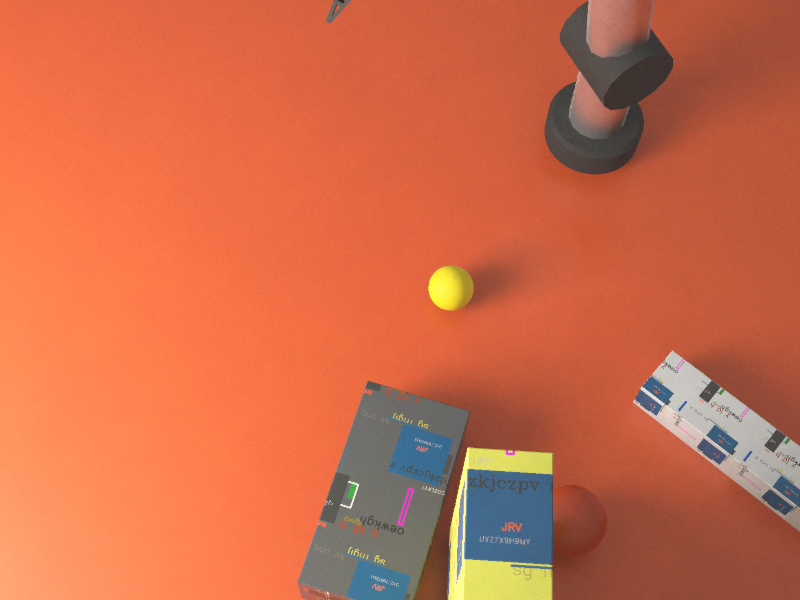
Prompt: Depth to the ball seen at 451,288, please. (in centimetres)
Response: 101.8

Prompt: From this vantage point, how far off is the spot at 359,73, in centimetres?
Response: 116.1

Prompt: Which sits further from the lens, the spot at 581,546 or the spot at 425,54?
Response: spot at 425,54

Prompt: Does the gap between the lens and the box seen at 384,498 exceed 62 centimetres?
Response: yes

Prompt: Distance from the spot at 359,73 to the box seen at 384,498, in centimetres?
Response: 45.3

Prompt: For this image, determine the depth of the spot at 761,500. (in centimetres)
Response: 97.6

